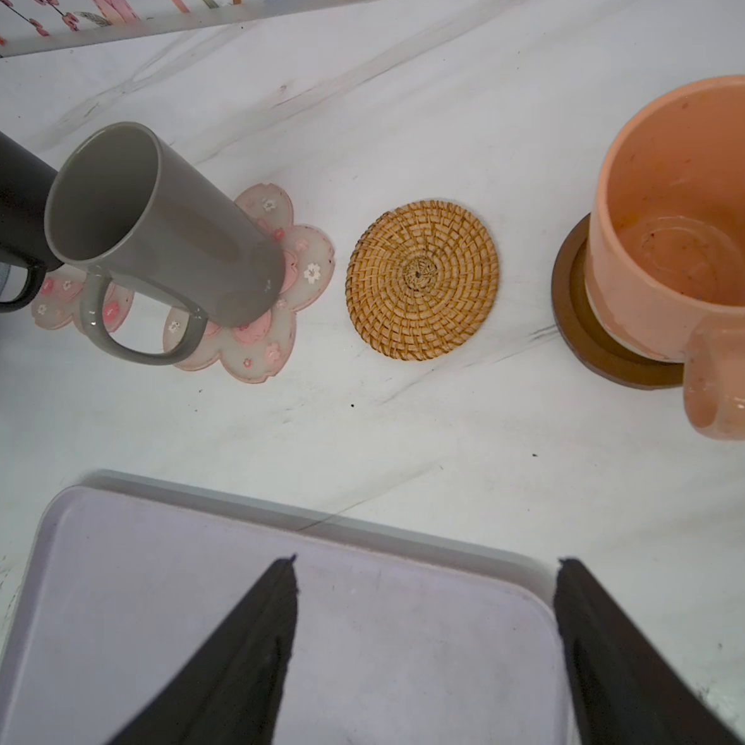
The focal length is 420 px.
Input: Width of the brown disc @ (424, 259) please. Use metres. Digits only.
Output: 0.106
